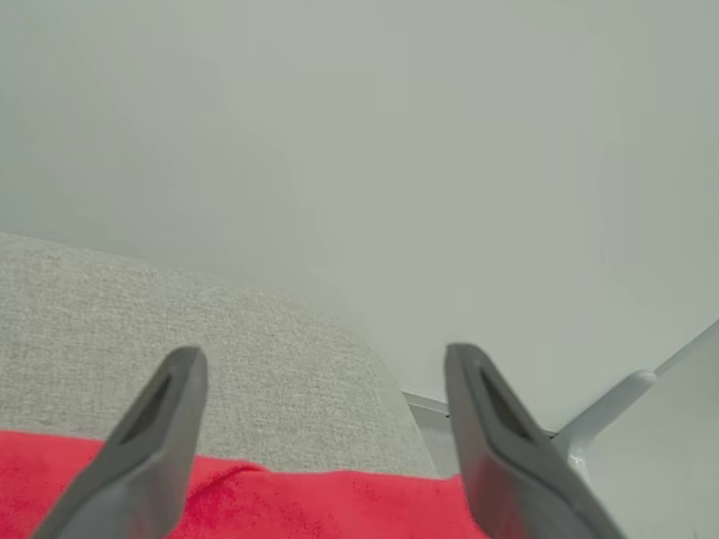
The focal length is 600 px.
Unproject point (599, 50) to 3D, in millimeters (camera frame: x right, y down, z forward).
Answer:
(229, -211, 615)

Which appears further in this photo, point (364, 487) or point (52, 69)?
point (52, 69)

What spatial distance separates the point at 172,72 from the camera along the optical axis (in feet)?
1.725

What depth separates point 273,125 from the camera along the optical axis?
0.583 meters

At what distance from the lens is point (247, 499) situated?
6.59 inches

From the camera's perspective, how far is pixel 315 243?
69.3 cm

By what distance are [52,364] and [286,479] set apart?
134 mm

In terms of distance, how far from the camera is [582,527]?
71 mm

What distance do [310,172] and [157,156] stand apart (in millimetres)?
155

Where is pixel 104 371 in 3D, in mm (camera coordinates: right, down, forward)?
(-115, 46, 257)

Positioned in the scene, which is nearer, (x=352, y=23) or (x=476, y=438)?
(x=476, y=438)

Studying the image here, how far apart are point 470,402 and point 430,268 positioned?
669 mm

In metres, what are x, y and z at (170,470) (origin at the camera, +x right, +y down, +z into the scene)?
(-0.028, 0.029, 0.084)

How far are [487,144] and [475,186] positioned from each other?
0.053 meters

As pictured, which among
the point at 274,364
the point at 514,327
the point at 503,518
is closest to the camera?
the point at 503,518

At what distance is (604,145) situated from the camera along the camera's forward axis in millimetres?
696

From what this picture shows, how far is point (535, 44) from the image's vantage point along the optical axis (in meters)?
0.595

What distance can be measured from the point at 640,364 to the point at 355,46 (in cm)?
74.0

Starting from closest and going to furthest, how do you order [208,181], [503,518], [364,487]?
[503,518]
[364,487]
[208,181]

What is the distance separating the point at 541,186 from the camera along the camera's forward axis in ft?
2.335

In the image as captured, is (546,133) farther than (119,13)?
Yes

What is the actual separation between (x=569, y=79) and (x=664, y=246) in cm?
32.8

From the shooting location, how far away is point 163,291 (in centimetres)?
32.3
